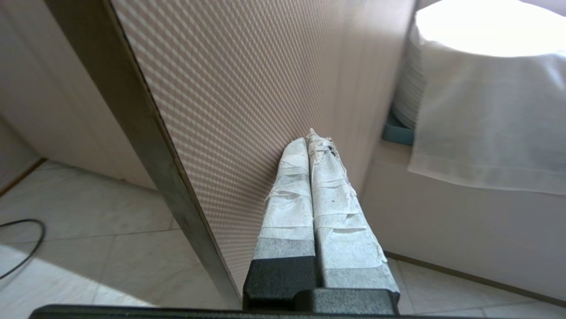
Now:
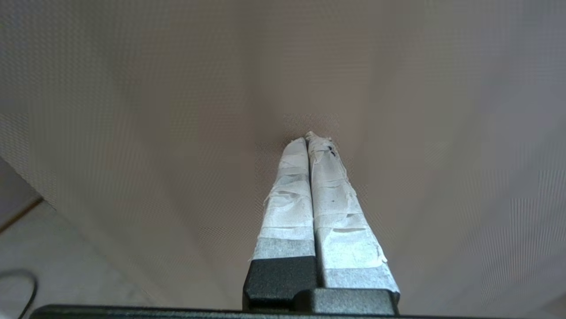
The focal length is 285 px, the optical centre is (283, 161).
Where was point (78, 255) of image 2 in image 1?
[76, 205]
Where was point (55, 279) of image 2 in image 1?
[60, 223]
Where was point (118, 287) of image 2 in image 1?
[113, 224]
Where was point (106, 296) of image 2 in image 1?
[104, 231]
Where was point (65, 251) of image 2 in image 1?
[65, 203]
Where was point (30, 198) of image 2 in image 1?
[27, 164]
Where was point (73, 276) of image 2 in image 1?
[74, 219]
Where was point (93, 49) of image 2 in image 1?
out of view
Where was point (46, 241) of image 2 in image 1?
[47, 197]
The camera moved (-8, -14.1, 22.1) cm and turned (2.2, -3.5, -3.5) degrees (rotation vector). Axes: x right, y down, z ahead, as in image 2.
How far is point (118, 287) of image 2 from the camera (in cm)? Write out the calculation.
Same point in image 1: (113, 224)
Lens distortion: small
Corrected for the turn = (113, 224) rotated by (-2.2, 3.5, 3.5) degrees = (131, 223)
Disparity in y = 223 - 287 = -64 px
Pixels from centre = 223 - 161 = 62 px
Depth = (focal length * move down - pixels from centre * move ahead) / disparity = (285 * (-14.1) - 62 * 22.1) / (-64) = (-4018.5 - 1370.2) / (-64) = -5388.7 / (-64) = 84.2 cm
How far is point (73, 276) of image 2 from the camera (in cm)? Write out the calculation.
Same point in image 1: (74, 219)
Lens distortion: small
Corrected for the turn = (74, 219) rotated by (-2.2, 3.5, 3.5) degrees = (95, 216)
Disparity in y = 216 - 276 = -60 px
Pixels from centre = 216 - 161 = 55 px
Depth = (focal length * move down - pixels from centre * move ahead) / disparity = (285 * (-14.1) - 55 * 22.1) / (-60) = (-4018.5 - 1215.5) / (-60) = -5234 / (-60) = 87.2 cm
